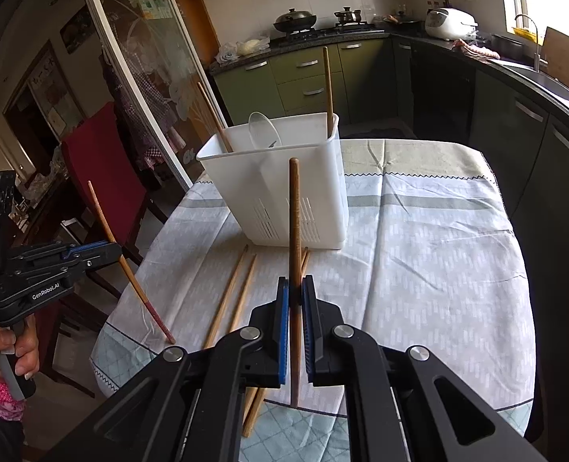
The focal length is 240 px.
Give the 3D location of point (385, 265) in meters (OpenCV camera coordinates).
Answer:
(0.120, 0.041, 0.272)

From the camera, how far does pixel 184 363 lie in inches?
2.58

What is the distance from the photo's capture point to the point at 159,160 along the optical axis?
1278 mm

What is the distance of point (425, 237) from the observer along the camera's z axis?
0.913 ft

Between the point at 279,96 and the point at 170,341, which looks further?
the point at 279,96

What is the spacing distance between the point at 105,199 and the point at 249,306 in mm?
971

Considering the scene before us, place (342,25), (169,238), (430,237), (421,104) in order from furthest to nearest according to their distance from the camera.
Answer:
1. (342,25)
2. (421,104)
3. (169,238)
4. (430,237)

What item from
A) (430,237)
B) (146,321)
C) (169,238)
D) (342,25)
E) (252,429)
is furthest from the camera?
(342,25)

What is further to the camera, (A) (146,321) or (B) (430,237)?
(A) (146,321)

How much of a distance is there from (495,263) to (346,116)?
1732mm

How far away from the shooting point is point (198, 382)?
0.07 m

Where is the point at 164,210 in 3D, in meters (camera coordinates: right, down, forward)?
(-0.980, -0.165, 1.824)

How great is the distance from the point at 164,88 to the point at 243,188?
3.380 ft

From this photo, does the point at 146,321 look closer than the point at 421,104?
Yes

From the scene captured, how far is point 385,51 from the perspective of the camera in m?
1.23

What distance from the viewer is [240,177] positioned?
0.793ft

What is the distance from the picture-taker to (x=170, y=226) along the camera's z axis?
44.4 centimetres

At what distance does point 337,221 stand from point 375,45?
5.420 ft

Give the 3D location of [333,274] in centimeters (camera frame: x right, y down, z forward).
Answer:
(5.9, 5.2, 28.7)

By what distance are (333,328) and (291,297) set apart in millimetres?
42

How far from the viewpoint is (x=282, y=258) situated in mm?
324

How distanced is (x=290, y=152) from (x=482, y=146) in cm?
103.6

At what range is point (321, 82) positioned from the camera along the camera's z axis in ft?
4.82
